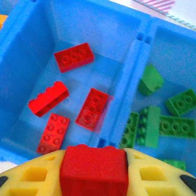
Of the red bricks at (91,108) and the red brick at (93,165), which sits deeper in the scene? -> The red bricks.
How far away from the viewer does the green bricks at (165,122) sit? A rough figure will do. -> 263 mm.
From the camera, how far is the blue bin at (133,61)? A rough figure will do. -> 188 mm.
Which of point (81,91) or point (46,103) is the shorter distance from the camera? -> Point (46,103).
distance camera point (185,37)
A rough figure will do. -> 202 mm.
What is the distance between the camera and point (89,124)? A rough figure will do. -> 252 mm.
